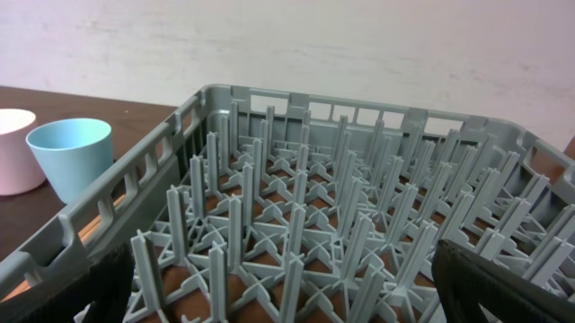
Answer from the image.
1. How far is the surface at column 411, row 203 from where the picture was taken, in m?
0.284
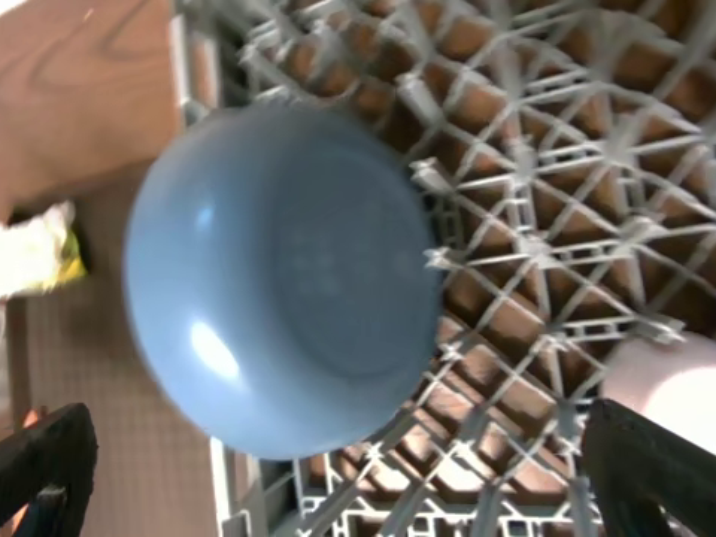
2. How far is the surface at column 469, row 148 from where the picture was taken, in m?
0.353
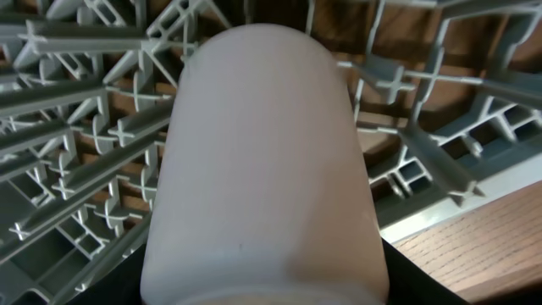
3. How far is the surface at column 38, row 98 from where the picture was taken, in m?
0.156
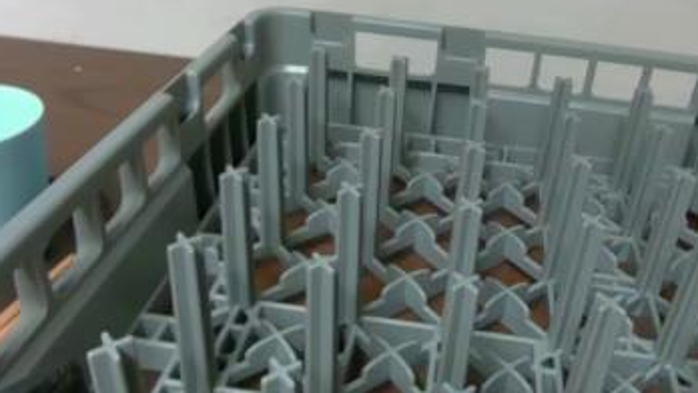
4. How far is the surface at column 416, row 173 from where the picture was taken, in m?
0.443
